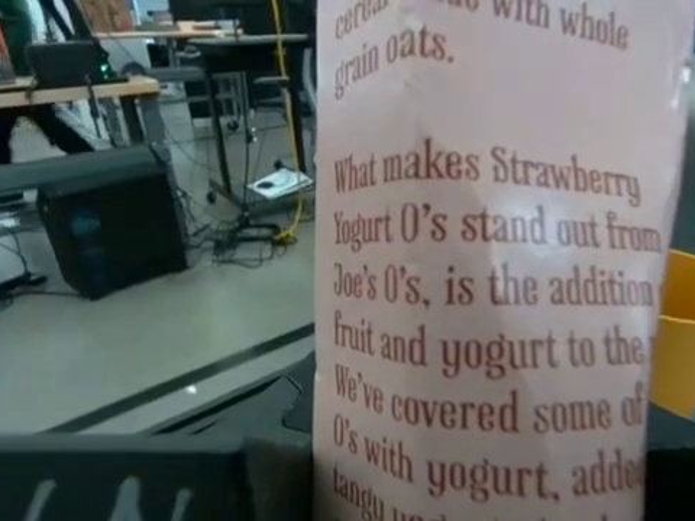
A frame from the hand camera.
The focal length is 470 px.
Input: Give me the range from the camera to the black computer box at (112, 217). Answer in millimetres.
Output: 2034mm
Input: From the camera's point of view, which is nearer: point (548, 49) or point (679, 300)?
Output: point (548, 49)
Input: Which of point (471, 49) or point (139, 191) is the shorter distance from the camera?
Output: point (471, 49)
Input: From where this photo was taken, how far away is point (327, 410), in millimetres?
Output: 52mm
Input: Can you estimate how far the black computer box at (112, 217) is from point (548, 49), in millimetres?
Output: 2234mm
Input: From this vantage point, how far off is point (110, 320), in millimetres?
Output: 1944mm
